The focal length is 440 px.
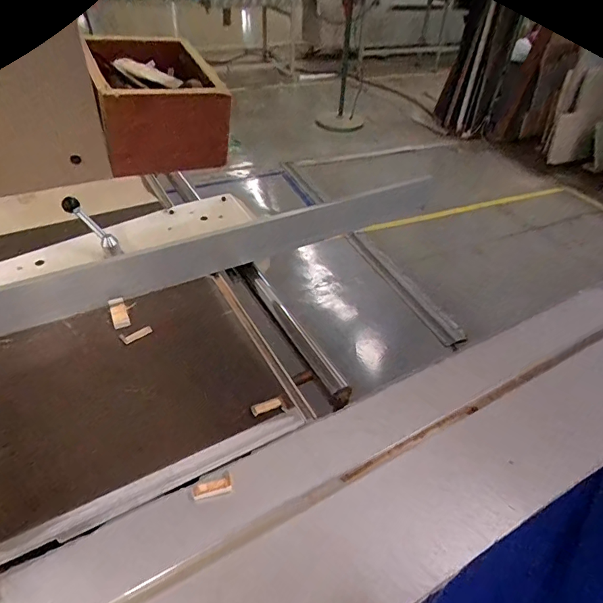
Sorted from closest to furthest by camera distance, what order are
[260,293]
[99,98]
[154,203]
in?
[99,98], [260,293], [154,203]

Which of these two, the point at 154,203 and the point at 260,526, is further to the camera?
the point at 154,203

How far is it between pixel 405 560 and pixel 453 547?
0.208 ft

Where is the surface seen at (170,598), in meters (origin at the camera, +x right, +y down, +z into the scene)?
(-0.146, 0.329, 0.483)

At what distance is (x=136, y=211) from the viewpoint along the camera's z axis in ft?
3.418

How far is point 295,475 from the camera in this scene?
0.607 metres

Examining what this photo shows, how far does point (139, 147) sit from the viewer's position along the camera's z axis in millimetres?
358

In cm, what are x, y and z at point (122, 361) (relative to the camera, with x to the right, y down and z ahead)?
(-29.5, 9.9, 72.0)

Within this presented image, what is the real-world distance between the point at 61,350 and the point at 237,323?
0.975ft

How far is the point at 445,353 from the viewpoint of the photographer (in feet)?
6.575

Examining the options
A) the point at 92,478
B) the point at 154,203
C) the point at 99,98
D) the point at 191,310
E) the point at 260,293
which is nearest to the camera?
the point at 99,98

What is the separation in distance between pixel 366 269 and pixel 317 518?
173.4 centimetres

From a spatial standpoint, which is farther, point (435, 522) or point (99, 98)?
point (435, 522)

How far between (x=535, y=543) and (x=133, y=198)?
3.432 feet

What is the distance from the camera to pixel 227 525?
551mm

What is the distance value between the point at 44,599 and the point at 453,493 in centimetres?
51.1

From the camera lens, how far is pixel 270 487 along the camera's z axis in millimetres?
590

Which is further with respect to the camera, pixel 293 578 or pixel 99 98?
pixel 293 578

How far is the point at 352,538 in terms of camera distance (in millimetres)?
555

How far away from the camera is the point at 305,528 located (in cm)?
56.1

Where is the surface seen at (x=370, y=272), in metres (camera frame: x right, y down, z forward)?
(0.351, -0.149, 2.210)

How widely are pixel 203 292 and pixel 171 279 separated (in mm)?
203

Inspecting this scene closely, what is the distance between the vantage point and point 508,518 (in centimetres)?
57.1
